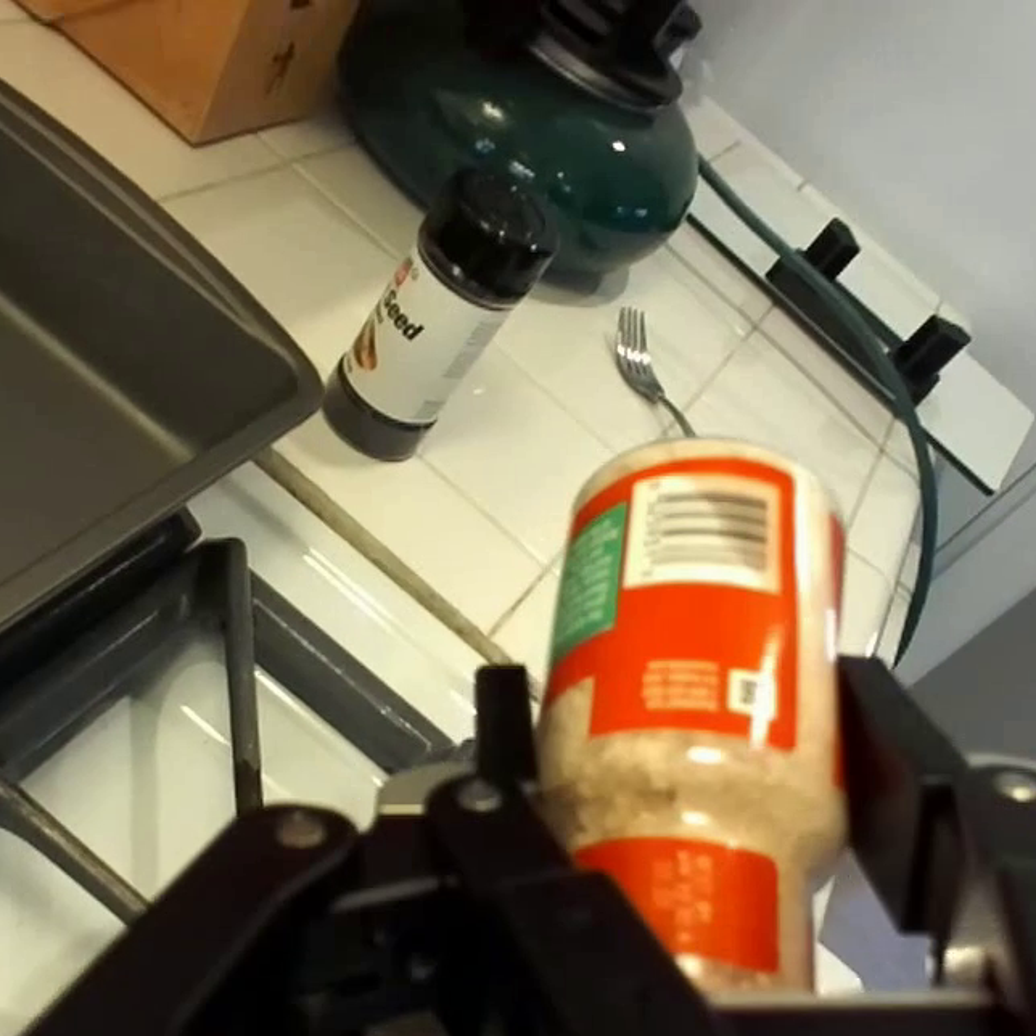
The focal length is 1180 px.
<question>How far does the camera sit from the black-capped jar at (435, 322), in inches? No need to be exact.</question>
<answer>Maybe 17 inches.</answer>
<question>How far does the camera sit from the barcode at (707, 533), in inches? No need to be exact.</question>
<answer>Maybe 6 inches.</answer>
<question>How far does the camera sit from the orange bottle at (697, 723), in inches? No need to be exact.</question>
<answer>Maybe 5 inches.</answer>
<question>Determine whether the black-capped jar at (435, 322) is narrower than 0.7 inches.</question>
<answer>No</answer>
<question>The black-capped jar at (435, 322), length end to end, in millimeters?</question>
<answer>Around 116 millimeters, longest side.</answer>
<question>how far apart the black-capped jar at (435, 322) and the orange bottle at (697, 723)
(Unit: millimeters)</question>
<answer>Approximately 305 millimeters.</answer>
